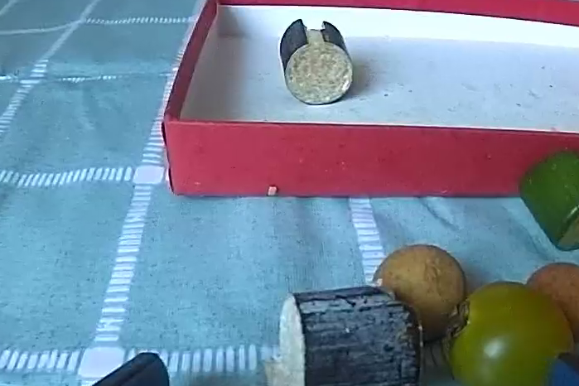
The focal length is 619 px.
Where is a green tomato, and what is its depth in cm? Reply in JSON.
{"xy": [505, 343], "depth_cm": 15.5}
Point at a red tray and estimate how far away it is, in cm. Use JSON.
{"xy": [460, 181], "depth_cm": 24.6}
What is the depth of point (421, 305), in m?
0.176
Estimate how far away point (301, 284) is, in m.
0.209
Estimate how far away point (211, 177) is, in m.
0.235
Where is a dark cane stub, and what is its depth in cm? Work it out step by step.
Pixel: (314, 67)
Endpoints: (308, 30), (326, 104)
Size in the image = √((326 − 308)² + (104 − 30)²) = 76 px
True size ≈ 3.8 cm
Depth = focal length × true size ÷ size in the image = 619 × 3.8 ÷ 76 = 30.9 cm
